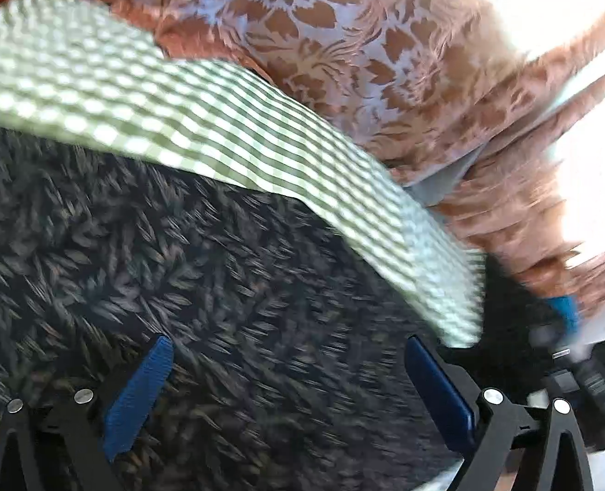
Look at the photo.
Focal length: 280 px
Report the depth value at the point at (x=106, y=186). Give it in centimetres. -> The camera is 13.2 cm from the point at (x=106, y=186).
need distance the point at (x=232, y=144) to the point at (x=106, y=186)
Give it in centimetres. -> Close to 13.9 cm.
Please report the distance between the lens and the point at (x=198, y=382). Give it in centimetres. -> 11.6 cm from the camera.
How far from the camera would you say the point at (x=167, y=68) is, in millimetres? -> Estimated at 240 mm.
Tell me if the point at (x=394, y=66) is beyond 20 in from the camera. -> No.
